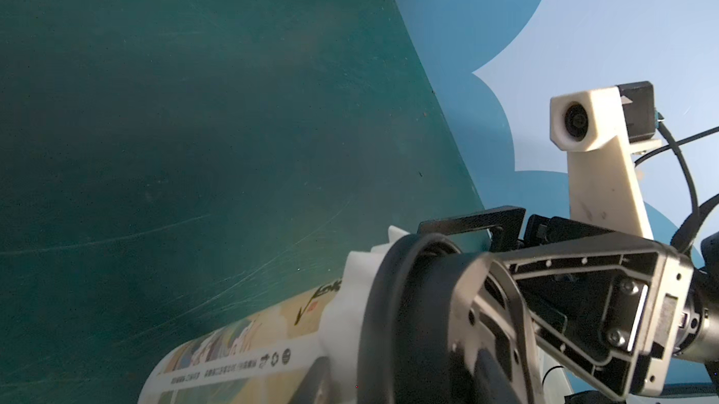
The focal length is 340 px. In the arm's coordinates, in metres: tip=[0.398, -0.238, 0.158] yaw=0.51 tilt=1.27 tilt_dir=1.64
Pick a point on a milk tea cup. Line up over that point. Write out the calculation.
Milk tea cup: at (234, 364)
Spot straight below the gripper: (404, 350)
Error right in the picture ≈ -0.010 m
Error up in the picture ≈ -0.001 m
Picture right, in the arm's axes = (cos(yaw), sin(yaw)) = (cos(0.51), sin(0.51)) = (0.873, 0.488)
Picture up, in the arm's axes = (-sin(yaw), cos(yaw)) = (-0.488, 0.873)
Move = error right × picture right + error up × picture up = -0.010 × (0.873, 0.488) + (-0.001) × (-0.488, 0.873) = (-0.008, -0.006) m
New position = tip + move = (0.398, -0.238) + (-0.008, -0.006) = (0.390, -0.244) m
Distance to move = √((-0.008)² + (-0.006)²) = 0.010 m
Lined up before moving (within 0.02 m)? 0.010 < 0.02, so yes
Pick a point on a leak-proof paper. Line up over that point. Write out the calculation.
Leak-proof paper: at (358, 273)
Spot straight below the gripper: (404, 350)
Error right in the picture ≈ -0.011 m
Error up in the picture ≈ 0.019 m
Picture right, in the arm's axes = (cos(yaw), sin(yaw)) = (cos(0.51), sin(0.51)) = (0.873, 0.488)
Picture up, in the arm's axes = (-sin(yaw), cos(yaw)) = (-0.488, 0.873)
Move = error right × picture right + error up × picture up = -0.011 × (0.873, 0.488) + 0.019 × (-0.488, 0.873) = (-0.019, 0.011) m
New position = tip + move = (0.398, -0.238) + (-0.019, 0.011) = (0.379, -0.227) m
Distance to move = √((-0.019)² + 0.011²) = 0.022 m
Lined up before moving (within 0.02 m)? 0.022 ≥ 0.02, so no
